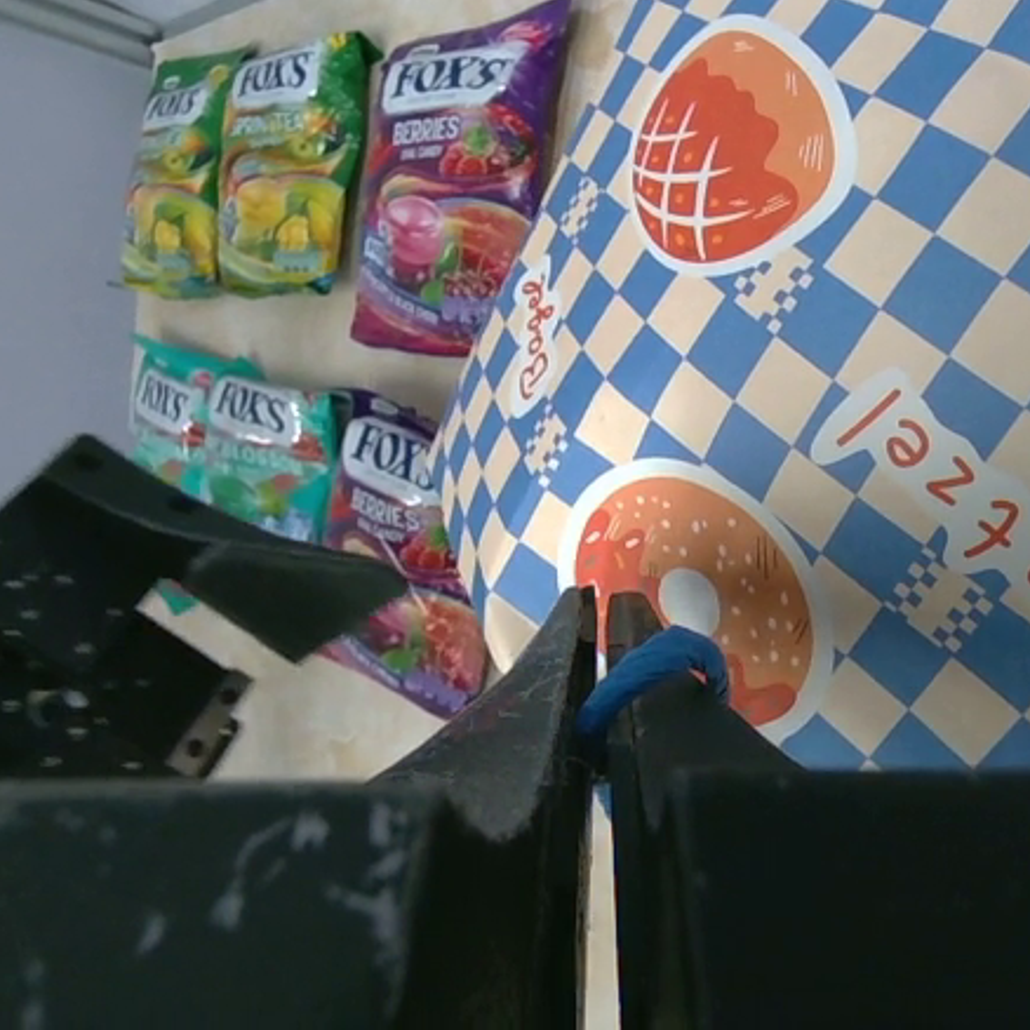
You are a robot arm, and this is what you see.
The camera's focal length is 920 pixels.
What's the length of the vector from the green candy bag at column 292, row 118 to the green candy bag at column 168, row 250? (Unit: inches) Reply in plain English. The real-world distance between the green candy bag at column 292, row 118 and the green candy bag at column 168, row 250 is approximately 6.0 inches.
